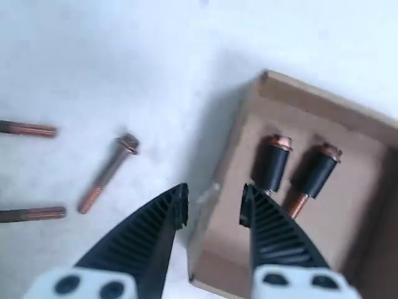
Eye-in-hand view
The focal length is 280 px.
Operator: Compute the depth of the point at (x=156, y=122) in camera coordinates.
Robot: 22.0 cm
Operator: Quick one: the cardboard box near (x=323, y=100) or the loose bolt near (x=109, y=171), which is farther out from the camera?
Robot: the loose bolt
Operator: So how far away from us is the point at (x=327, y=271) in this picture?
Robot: 7.7 cm
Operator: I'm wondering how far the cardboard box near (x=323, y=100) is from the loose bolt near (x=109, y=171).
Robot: 16.1 cm
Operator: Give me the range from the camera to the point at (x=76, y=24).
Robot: 21.0 cm
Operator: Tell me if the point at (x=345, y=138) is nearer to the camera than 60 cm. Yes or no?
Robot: yes
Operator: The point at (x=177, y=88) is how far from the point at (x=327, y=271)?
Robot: 16.9 cm
